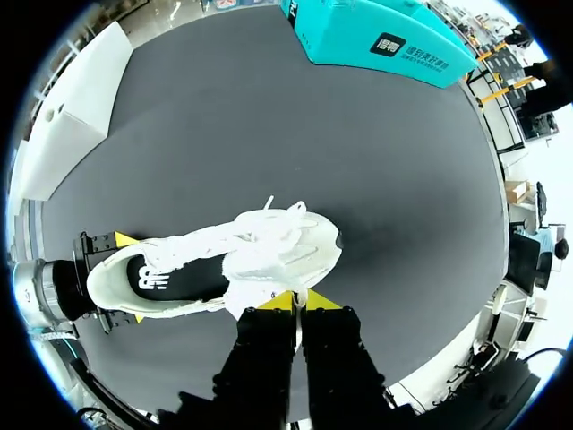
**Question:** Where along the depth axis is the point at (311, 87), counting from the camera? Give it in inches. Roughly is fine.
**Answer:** 10 inches

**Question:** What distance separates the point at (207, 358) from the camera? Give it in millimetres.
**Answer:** 211 millimetres

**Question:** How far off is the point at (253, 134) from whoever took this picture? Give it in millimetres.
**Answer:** 228 millimetres

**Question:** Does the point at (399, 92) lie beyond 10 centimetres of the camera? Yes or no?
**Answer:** Yes

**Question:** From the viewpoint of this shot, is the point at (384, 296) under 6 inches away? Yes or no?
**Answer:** No

